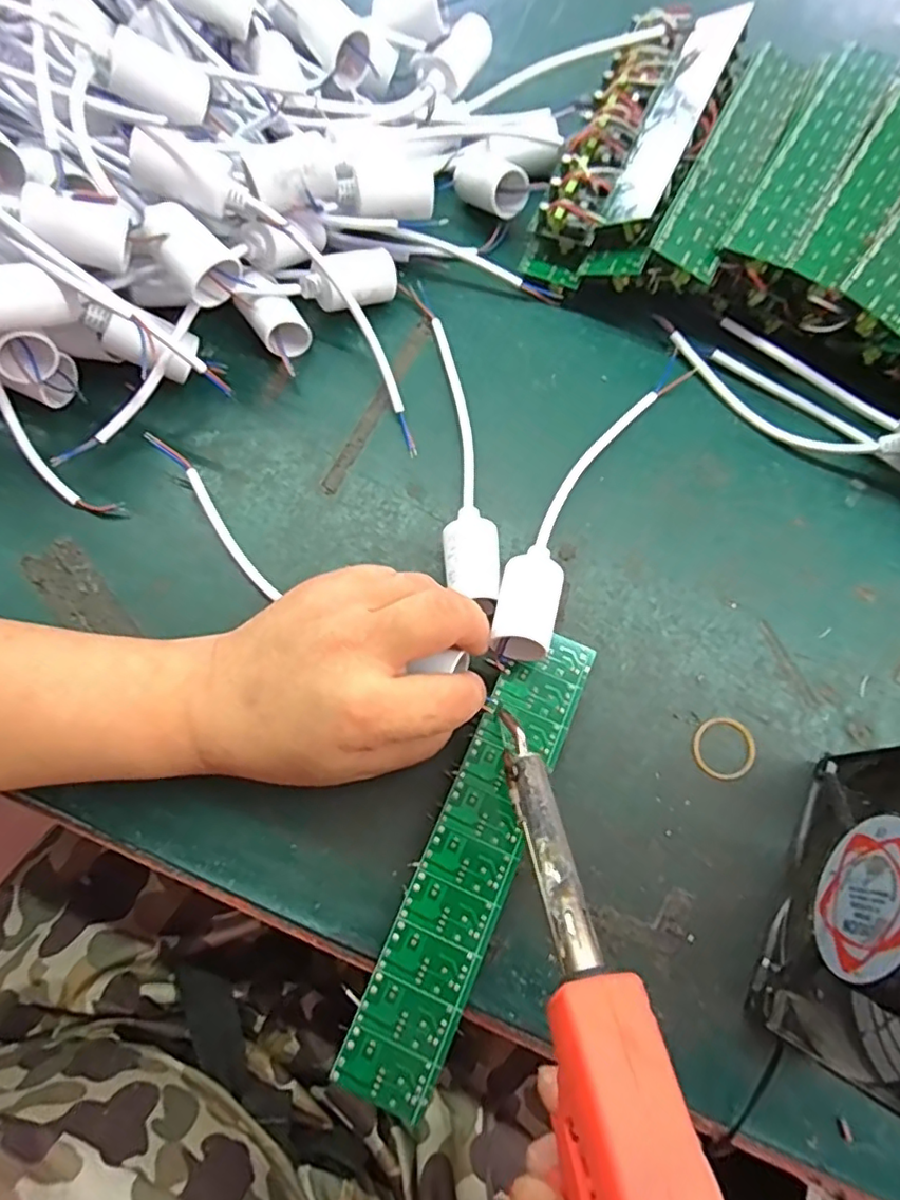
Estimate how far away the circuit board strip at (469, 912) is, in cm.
27.5
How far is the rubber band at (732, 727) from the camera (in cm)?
30.6
